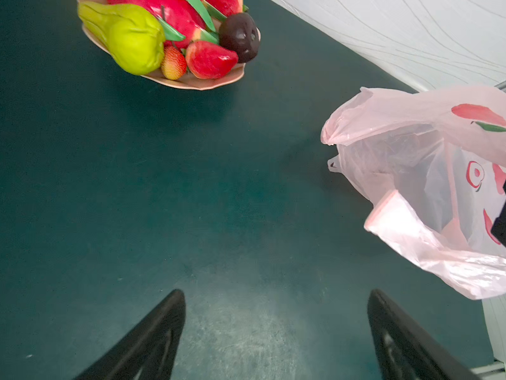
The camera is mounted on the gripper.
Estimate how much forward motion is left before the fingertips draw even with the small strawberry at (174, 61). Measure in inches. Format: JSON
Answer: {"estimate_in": 10.6}
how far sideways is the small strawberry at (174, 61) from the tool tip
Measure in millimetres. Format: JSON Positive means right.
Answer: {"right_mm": -134}
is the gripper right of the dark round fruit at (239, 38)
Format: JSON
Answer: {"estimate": true}
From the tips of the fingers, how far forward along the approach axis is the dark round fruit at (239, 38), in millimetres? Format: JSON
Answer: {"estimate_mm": 300}
